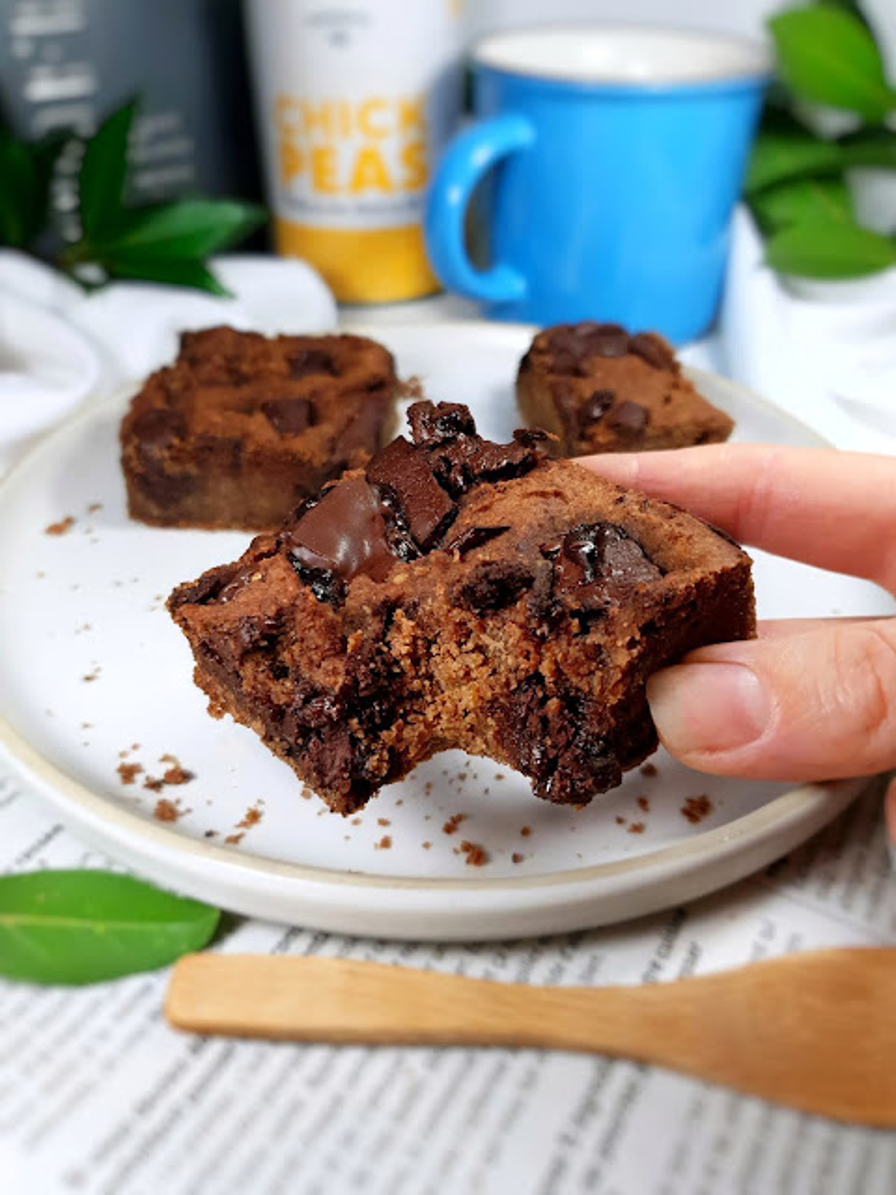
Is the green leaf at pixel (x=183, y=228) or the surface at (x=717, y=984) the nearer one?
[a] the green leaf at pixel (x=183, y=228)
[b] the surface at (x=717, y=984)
[b] the surface at (x=717, y=984)

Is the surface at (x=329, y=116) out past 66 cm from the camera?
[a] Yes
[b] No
[b] No

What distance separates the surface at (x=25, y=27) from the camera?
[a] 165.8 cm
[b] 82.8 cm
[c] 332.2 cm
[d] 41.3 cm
[d] 41.3 cm

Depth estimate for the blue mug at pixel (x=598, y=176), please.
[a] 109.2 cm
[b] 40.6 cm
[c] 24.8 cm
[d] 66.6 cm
[b] 40.6 cm

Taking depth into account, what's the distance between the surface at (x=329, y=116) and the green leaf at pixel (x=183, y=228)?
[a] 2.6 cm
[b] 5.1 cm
[b] 5.1 cm

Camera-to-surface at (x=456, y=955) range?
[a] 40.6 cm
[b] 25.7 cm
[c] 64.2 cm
[b] 25.7 cm

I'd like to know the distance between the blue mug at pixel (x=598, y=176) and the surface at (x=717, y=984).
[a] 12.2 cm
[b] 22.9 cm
[b] 22.9 cm

